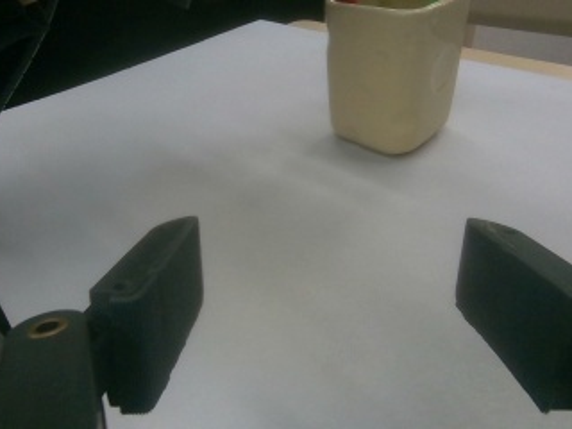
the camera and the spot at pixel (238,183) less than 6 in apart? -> No
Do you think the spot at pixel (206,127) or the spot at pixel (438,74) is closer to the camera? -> The spot at pixel (438,74)
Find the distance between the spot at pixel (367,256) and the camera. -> Approximately 9.4 in
